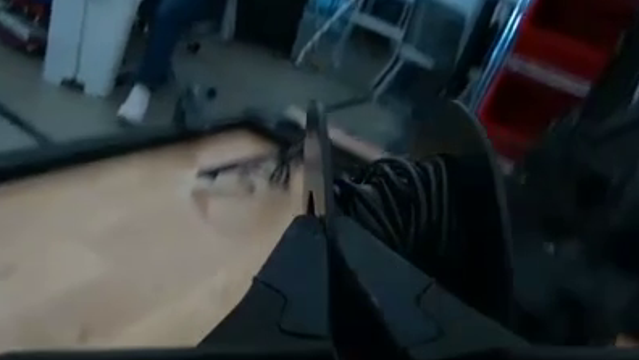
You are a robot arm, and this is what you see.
what depth is the spot at pixel (192, 8) at
A: 550 cm
B: 266 cm
B
Is it the spot at pixel (175, 79) or the spot at pixel (107, 165) that's farther from the camera?
A: the spot at pixel (107, 165)
B: the spot at pixel (175, 79)
B
Judging from the image, how far is the spot at pixel (192, 8) from the spot at pixel (525, 351)?
A: 600 cm
B: 286 cm
C: 136 cm
D: 65 cm
B
What is the depth value of the spot at pixel (525, 351)?
A: 18 cm
B: 39 cm
C: 4 cm
D: 9 cm
C
